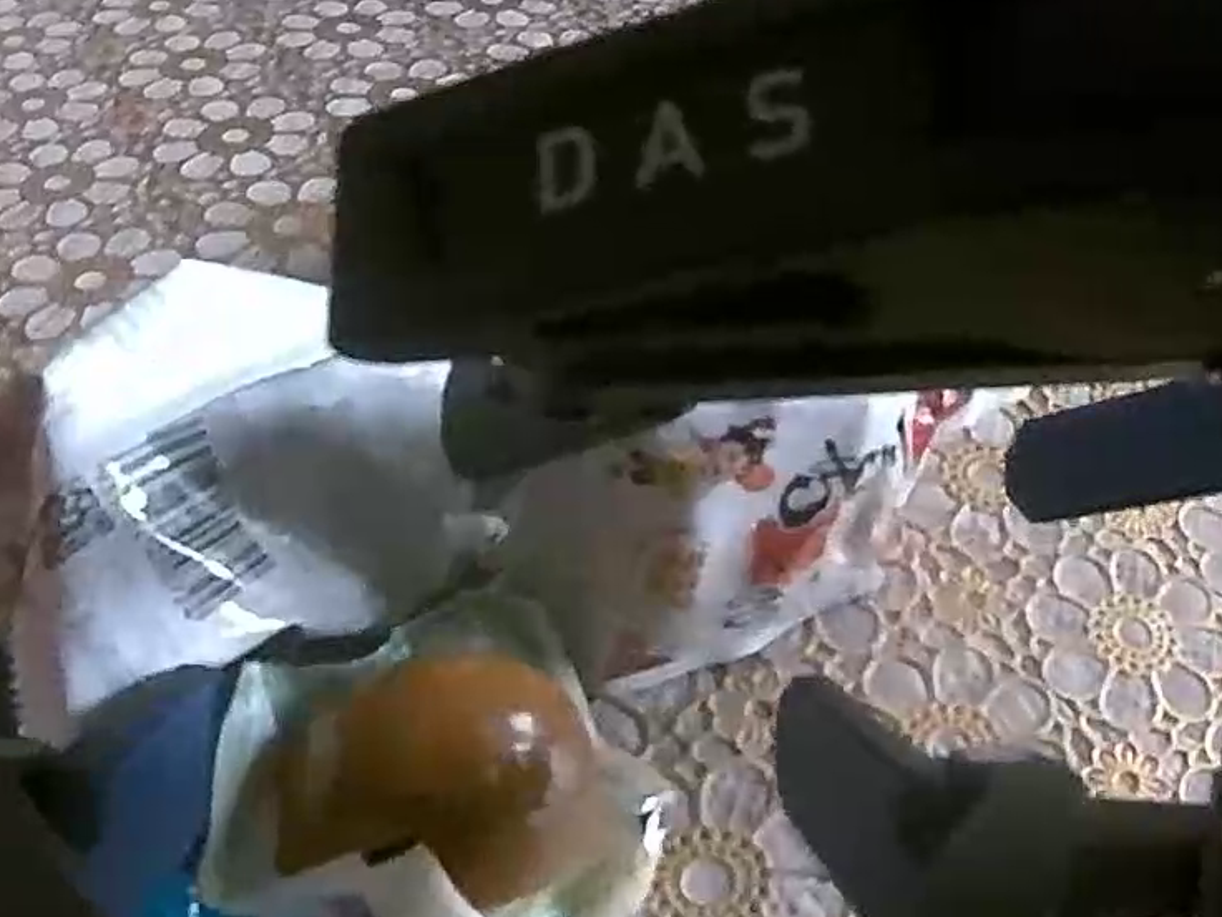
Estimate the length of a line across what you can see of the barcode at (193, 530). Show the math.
True span ≈ 2.4 cm
Endpoints: (146, 439), (229, 598)
Span in pixels = √((229 − 146)² + (598 − 439)²) = 179 px
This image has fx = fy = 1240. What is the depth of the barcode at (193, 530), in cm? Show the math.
Depth = focal length × true span / span in pixels = 1240 × 2.4 / 179 = 16.6 cm
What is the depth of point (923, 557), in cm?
22.1
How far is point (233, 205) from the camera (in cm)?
29.5
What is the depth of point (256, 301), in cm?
18.6
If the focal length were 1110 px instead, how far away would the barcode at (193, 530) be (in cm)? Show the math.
Depth = focal length × true span / span in pixels = 1110 × 2.4 / 179 = 14.9 cm
